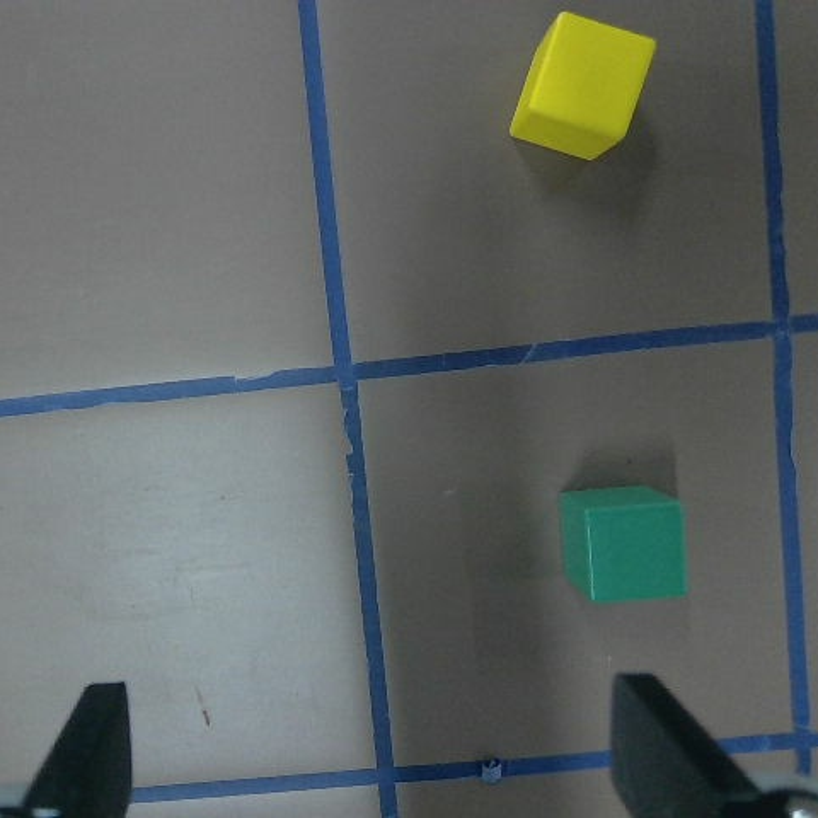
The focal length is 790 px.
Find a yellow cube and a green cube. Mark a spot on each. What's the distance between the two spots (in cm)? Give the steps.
Yellow cube: pixel (588, 72), depth ≈ 38.4 cm
Green cube: pixel (622, 532), depth ≈ 40.2 cm
Gap in the image plane ≈ 22.8 cm
Depth gap = 40.2 − 38.4 = 1.8 cm
Total distance = √(gap in the image plane² + depth gap²) = √(22.8² + 1.8²) = 22.9 cm
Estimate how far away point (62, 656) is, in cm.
47.3
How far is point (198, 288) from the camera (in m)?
0.451
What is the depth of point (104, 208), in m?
0.449
